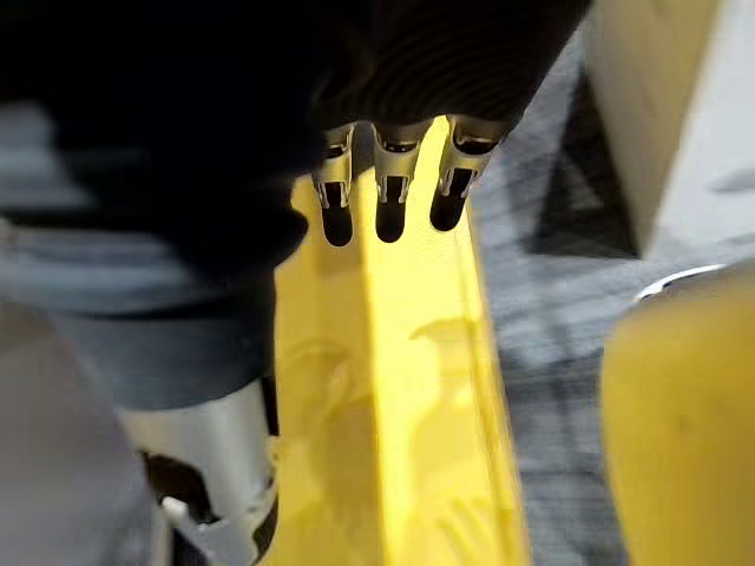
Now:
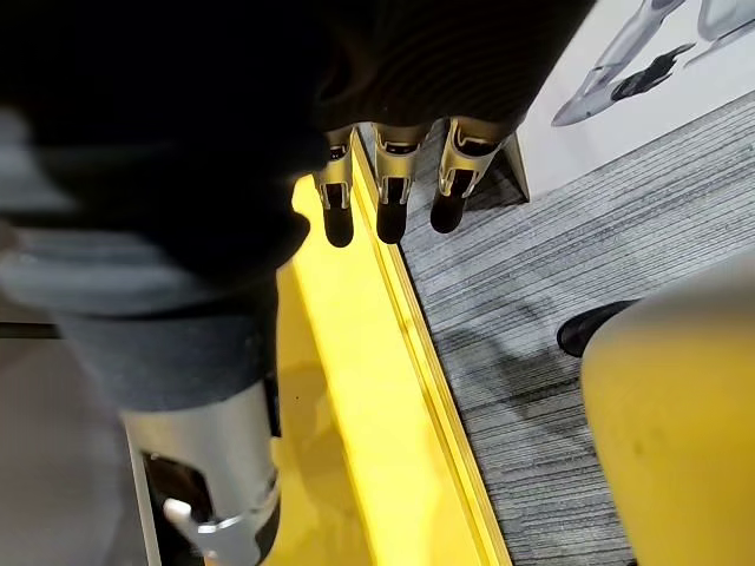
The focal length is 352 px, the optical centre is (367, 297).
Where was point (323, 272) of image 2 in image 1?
[405, 309]
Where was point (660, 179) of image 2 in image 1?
out of view
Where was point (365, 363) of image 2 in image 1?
[433, 420]
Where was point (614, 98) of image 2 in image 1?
out of view
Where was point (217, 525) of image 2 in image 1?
on the gripper
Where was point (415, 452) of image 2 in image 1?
[474, 534]
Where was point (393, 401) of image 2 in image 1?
[458, 471]
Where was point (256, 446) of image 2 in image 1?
on the gripper
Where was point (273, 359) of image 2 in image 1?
on the gripper
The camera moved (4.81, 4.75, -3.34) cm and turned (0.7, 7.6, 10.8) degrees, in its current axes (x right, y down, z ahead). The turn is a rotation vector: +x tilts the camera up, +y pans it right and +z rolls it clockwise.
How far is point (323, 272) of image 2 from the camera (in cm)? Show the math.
Match in image 1: (405, 309)
Lens distortion: small
Corrected for the turn = (405, 309) rotated by (-0.7, -7.6, -10.8) degrees = (360, 310)
Disparity in y = 310 - 272 = 38 px
Pixels from centre = 310 - 297 = 13 px
Depth = (focal length * move down - pixels from centre * move ahead) / disparity = (352 * 4.75 - 13 * (-3.34)) / 38 = (1672 - (-43.42)) / 38 = 1715.42 / 38 = 45.1 cm
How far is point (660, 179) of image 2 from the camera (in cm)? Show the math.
Match in image 1: out of view, so can't triangulate
Depth ~ 45.9 cm
